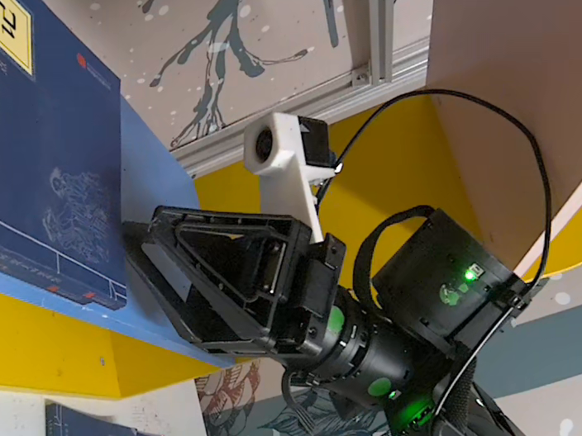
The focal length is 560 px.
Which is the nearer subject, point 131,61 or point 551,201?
point 551,201

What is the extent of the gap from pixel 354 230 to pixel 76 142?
351 millimetres

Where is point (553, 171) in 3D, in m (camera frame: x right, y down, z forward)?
(0.141, -0.021, 0.359)

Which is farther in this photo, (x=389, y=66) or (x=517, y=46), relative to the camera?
(x=389, y=66)

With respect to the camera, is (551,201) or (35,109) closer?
(35,109)

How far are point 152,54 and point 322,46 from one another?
26.6 cm

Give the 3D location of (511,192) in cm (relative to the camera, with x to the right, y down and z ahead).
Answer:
(14.9, -1.2, 44.6)

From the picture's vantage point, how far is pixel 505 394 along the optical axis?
0.841 m

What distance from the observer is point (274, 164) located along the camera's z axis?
0.352 metres

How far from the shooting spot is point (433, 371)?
1.207 ft

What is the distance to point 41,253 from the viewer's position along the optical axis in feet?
0.727

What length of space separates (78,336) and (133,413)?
5.65 inches

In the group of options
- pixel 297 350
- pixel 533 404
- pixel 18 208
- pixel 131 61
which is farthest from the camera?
pixel 533 404

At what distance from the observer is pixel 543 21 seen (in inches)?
12.80

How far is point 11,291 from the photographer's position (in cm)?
22.8

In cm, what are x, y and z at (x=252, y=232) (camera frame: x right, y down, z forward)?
(-2.3, 0.8, 30.4)

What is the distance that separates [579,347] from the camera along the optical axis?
2.760 ft

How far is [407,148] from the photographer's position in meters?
0.594

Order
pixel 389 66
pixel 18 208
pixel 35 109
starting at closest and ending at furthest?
pixel 18 208 → pixel 35 109 → pixel 389 66

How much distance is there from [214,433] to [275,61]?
1.849 feet

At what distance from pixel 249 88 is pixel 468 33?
526 millimetres

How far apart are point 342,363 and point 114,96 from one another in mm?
204

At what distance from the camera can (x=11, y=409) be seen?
0.395 meters
